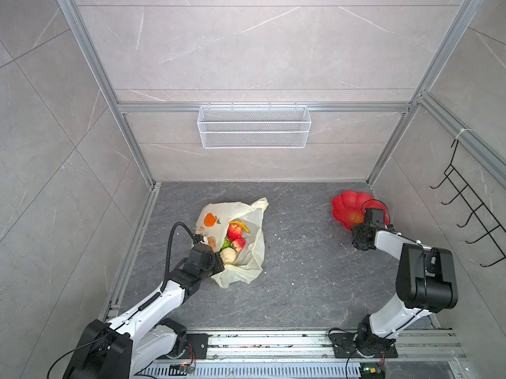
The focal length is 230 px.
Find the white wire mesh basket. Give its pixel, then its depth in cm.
(219, 129), 90.0 cm
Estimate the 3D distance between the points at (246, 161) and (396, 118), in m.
0.687
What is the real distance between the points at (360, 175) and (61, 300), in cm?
135.9
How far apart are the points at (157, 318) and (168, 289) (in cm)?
7.2
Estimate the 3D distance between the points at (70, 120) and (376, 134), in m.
1.185
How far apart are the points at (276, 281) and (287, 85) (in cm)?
75.4
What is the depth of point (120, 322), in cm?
45.1
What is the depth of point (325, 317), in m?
0.813
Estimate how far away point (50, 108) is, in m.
0.642
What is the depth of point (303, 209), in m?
1.113
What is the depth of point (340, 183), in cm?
122.5
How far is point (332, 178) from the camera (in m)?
1.263
